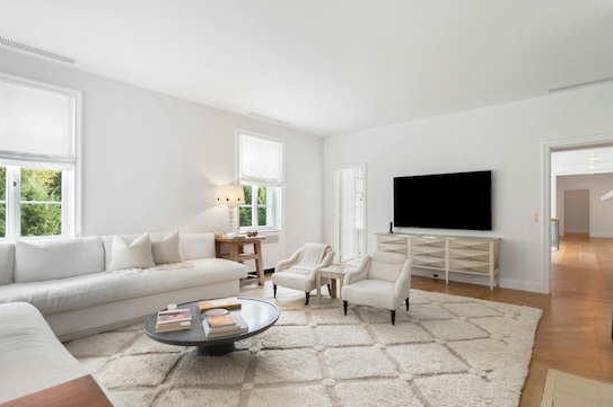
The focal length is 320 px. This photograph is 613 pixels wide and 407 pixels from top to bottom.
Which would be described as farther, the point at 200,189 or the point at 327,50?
the point at 200,189

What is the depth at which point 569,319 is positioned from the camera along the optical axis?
3257 millimetres

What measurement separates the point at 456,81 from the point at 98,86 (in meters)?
4.37

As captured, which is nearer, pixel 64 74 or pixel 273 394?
pixel 273 394

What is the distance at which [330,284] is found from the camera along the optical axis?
13.5 ft

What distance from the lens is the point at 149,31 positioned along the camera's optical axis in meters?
2.98

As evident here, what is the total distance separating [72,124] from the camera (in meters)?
3.86

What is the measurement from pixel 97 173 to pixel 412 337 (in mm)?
3998

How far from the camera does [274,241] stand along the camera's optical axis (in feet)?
19.7

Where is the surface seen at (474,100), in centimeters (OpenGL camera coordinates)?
(248, 150, -460)

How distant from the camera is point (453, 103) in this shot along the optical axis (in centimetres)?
472

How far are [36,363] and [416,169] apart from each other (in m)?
5.43

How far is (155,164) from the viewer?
4507mm

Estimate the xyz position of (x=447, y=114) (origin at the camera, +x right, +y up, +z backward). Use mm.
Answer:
(2381, 1491, -5282)

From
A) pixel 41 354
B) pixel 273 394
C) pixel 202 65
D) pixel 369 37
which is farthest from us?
pixel 202 65

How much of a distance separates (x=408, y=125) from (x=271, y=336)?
4.49 metres

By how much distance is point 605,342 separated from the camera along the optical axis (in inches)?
106

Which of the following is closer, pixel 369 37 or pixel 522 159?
pixel 369 37

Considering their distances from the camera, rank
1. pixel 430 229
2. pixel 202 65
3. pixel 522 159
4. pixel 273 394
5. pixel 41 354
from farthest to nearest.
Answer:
pixel 430 229 → pixel 522 159 → pixel 202 65 → pixel 273 394 → pixel 41 354

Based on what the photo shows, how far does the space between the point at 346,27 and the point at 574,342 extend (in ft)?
11.4

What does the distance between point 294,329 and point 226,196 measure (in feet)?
8.21

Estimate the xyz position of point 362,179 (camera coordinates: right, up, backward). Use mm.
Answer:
(1194, 485, -6624)

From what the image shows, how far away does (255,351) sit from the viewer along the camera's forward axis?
2.61 meters
